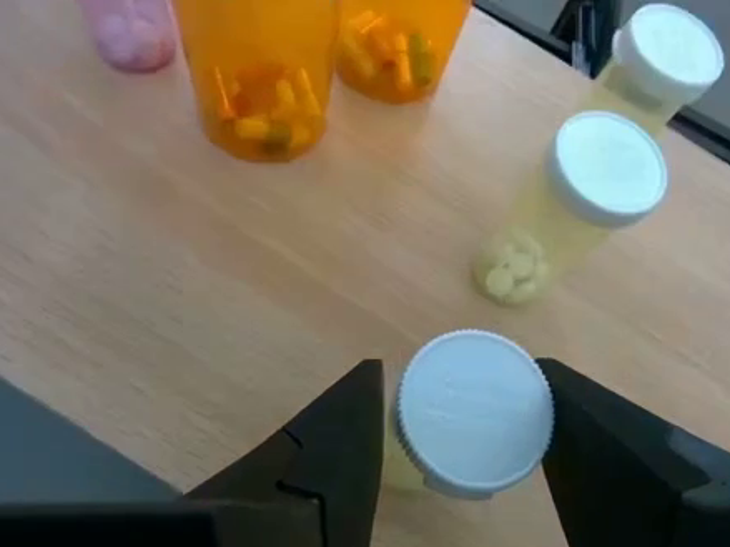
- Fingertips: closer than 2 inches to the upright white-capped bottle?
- Yes.
